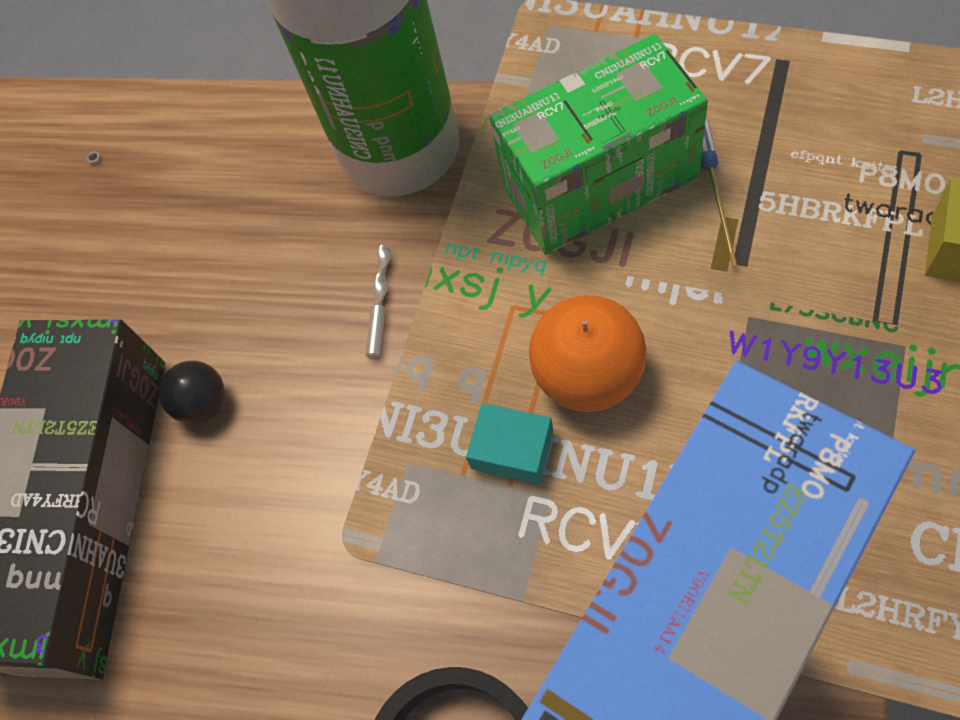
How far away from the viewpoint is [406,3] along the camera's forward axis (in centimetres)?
55.8

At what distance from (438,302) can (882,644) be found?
0.328 metres

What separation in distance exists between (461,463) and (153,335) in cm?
23.2

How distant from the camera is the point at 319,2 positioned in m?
0.528

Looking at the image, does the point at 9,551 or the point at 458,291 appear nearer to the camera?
the point at 9,551

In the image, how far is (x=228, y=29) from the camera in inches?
72.49

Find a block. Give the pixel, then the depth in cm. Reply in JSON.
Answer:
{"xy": [510, 443], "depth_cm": 58.4}

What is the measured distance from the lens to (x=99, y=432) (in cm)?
58.0

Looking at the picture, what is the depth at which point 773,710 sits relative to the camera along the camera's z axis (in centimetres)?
25.8

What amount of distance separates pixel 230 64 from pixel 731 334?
1.428m

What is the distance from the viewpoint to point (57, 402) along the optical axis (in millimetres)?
588

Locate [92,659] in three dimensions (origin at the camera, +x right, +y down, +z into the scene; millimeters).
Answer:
(-220, 170, 572)

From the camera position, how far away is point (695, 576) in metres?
0.274

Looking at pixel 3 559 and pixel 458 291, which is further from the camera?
pixel 458 291

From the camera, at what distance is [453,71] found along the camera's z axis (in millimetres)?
1733

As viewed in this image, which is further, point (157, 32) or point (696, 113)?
point (157, 32)

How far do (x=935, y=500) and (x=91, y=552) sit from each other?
475 millimetres

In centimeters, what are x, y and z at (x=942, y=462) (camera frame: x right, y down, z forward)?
(26.1, 5.8, 56.9)
